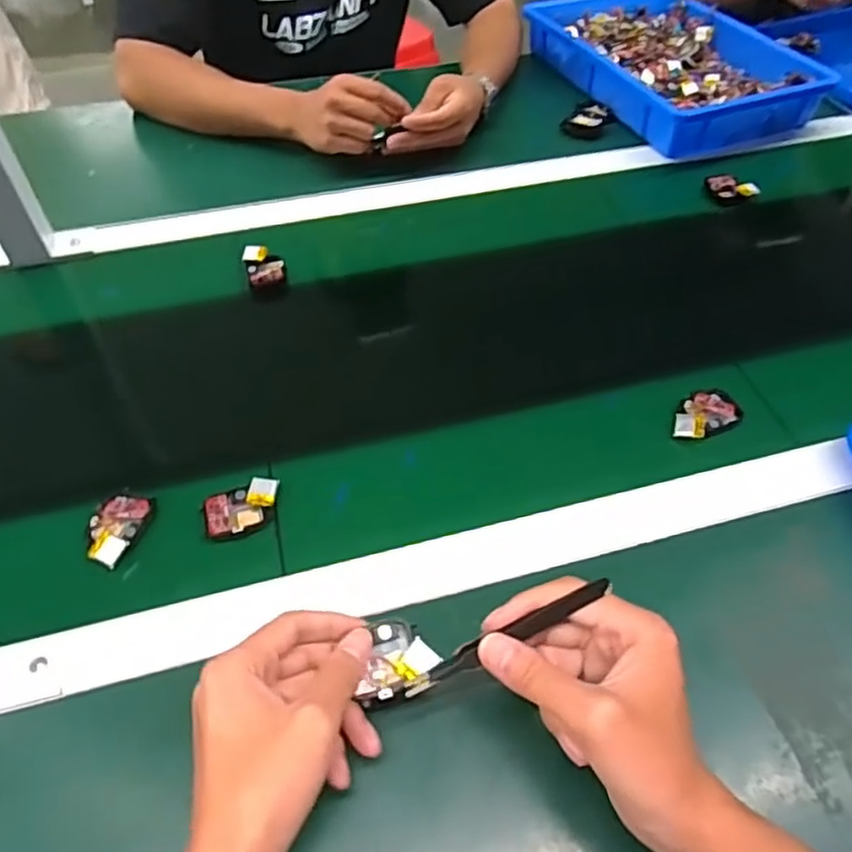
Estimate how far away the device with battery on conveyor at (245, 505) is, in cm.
48.3
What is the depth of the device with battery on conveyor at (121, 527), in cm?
47.2
